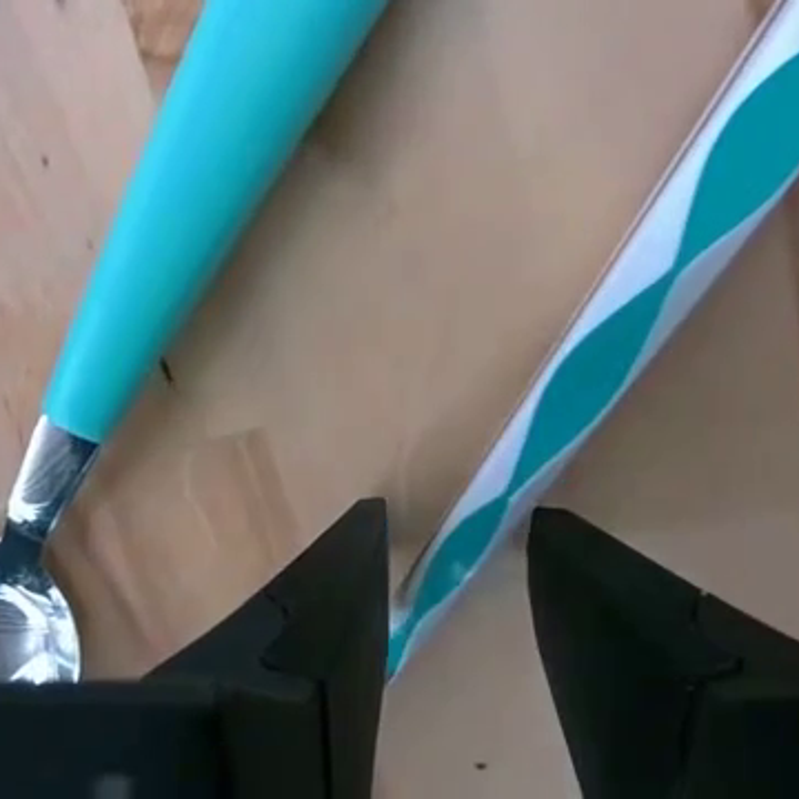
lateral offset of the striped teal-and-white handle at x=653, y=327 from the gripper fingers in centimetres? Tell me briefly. I'd say 2.4 cm right.
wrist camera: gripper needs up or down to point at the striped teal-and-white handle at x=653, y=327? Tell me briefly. Up, toward the striped teal-and-white handle at x=653, y=327.
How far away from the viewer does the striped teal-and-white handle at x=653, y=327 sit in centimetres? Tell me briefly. Around 9.4 cm.
